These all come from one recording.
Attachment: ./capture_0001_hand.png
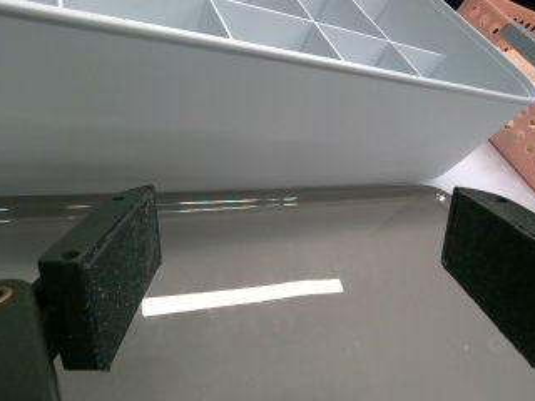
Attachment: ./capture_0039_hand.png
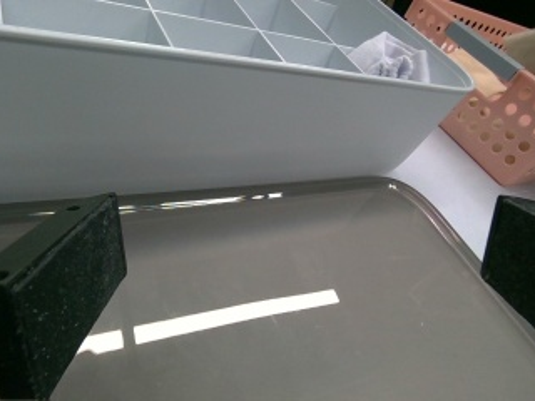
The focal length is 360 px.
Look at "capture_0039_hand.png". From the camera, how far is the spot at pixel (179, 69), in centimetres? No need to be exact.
About 12 cm.
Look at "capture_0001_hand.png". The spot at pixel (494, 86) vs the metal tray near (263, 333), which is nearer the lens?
The metal tray near (263, 333).
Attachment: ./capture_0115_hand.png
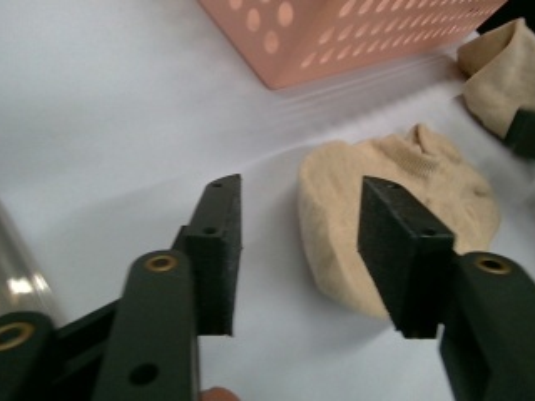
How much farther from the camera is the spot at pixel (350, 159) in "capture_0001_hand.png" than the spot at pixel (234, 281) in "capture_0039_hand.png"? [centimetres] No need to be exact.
3 cm.
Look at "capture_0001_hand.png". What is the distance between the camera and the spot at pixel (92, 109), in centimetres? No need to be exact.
About 10 cm.
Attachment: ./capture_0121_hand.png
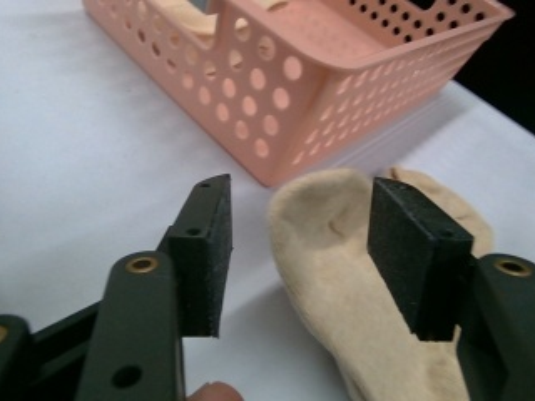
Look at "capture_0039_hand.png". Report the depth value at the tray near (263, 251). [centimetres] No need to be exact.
About 17 cm.
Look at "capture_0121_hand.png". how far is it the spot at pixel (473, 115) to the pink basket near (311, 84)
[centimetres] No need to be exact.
About 28 cm.
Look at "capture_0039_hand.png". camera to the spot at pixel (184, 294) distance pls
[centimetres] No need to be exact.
About 14 cm.
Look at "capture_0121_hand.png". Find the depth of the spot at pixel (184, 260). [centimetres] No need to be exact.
About 7 cm.
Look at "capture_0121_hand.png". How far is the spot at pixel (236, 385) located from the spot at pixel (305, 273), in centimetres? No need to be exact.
About 5 cm.
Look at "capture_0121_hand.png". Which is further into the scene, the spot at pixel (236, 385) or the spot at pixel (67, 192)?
The spot at pixel (67, 192).
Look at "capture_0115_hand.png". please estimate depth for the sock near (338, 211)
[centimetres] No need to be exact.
About 15 cm.
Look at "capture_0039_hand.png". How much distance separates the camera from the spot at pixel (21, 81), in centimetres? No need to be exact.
About 10 cm.
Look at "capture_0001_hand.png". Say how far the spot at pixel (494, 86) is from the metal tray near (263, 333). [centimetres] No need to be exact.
About 22 cm.
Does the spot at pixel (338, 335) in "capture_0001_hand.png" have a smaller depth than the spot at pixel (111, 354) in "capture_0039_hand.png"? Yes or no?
No.
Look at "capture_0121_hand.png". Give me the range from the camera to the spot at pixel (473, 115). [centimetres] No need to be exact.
About 36 cm.
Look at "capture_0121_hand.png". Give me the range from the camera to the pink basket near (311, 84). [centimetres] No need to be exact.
About 14 cm.
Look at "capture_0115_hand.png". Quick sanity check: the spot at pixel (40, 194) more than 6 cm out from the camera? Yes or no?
Yes.
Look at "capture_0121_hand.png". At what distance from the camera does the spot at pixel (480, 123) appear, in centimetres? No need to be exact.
About 35 cm.
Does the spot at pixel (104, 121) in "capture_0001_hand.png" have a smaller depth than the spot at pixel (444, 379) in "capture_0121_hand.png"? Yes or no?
Yes.
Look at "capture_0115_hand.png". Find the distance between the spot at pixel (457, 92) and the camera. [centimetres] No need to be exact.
About 29 cm.
